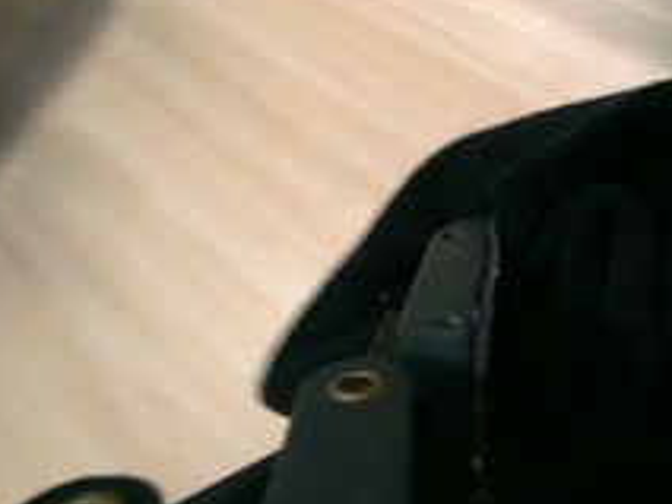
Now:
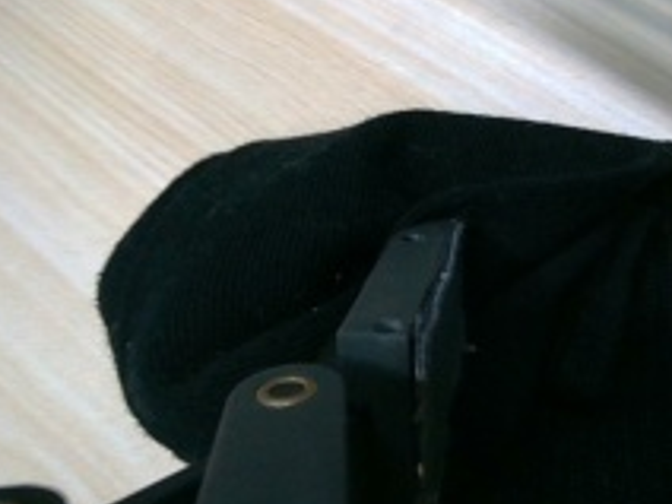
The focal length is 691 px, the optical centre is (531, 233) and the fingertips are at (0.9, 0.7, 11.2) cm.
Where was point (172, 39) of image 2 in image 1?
[359, 94]
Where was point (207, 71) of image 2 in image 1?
[391, 121]
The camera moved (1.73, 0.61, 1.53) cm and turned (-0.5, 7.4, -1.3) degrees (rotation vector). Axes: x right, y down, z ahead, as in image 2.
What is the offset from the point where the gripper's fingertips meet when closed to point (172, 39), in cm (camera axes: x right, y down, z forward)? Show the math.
Match in image 1: (359, 94)
Lens distortion: small
With the camera's turn undone = (359, 94) rotated by (0.5, -7.4, 1.3) degrees = (264, 77)
Shift in x = 264 - 172 = 92 px
Pixels from centre = 264 - 531 = -267 px
Depth = (focal length × move right - pixels from centre × move ahead) / shift = (691 × 1.73 - (-267) × 1.53) / 92 = (1195.43 - (-408.51)) / 92 = 1603.94 / 92 = 17.4 cm
Right of the camera = (x - centre x) × depth / focal length = (172 - 531) × 17.4 / 691 = -9.0 cm
Down from the camera = (y - centre y) × depth / focal length = (39 - 233) × 17.4 / 691 = -4.9 cm
From the fingertips = (right, down, depth) - fingertips = (-9.0, -4.9, 17.4) - (0.9, 0.7, 11.2) = (-9.9, -5.6, 6.2) cm
Between the fingers? no
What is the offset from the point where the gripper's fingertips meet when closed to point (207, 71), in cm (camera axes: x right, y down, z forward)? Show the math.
Match in image 1: (391, 121)
Lens distortion: small
With the camera's turn undone = (391, 121) rotated by (0.5, -7.4, 1.3) degrees = (298, 106)
Shift in x = 298 - 207 = 91 px
Pixels from centre = 298 - 531 = -233 px
Depth = (focal length × move right - pixels from centre × move ahead) / shift = (691 × 1.73 - (-233) × 1.53) / 91 = (1195.43 - (-356.49)) / 91 = 1551.92 / 91 = 17.1 cm
Right of the camera = (x - centre x) × depth / focal length = (207 - 531) × 17.1 / 691 = -8.0 cm
Down from the camera = (y - centre y) × depth / focal length = (71 - 233) × 17.1 / 691 = -4.0 cm
From the fingertips = (right, down, depth) - fingertips = (-8.0, -4.0, 17.1) - (0.9, 0.7, 11.2) = (-8.9, -4.7, 5.9) cm
Between the fingers? no
